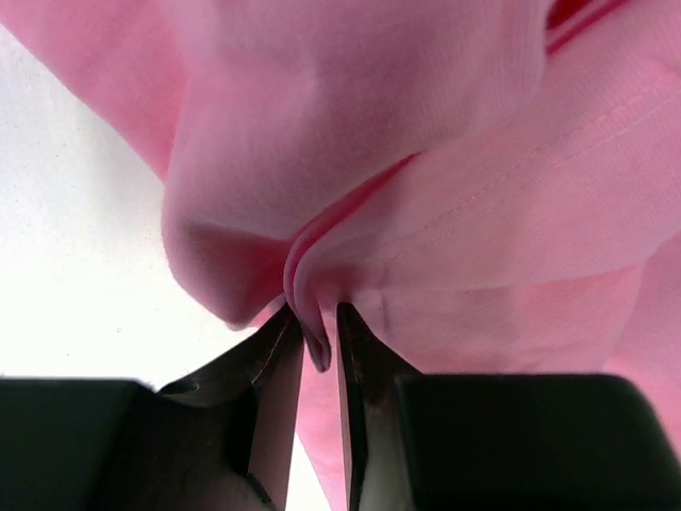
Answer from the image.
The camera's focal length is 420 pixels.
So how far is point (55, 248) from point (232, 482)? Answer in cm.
About 13.5 cm.
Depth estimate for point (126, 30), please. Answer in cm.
About 9.7 cm.
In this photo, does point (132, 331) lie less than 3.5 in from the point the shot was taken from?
No.
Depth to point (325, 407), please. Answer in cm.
About 21.2 cm.
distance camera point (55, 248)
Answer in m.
About 0.158 m.
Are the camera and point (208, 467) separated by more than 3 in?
No.
